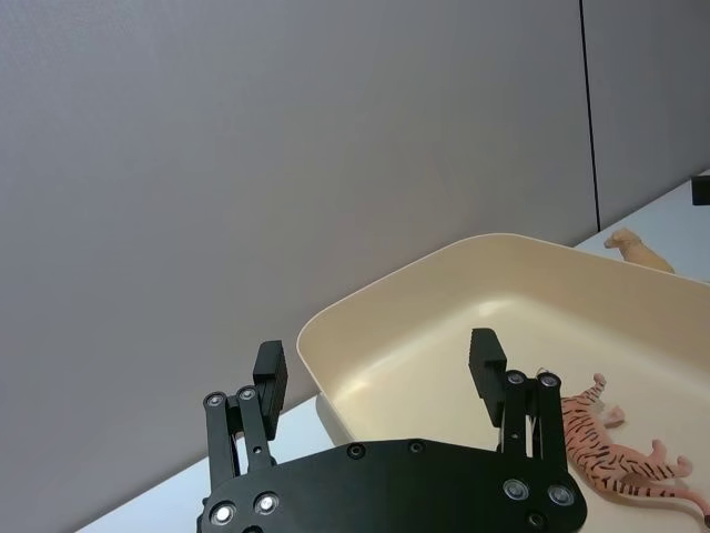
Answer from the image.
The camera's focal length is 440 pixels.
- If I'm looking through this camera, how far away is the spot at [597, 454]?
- 264 mm
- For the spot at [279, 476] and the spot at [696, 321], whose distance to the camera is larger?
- the spot at [696, 321]
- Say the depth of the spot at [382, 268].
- 419 mm
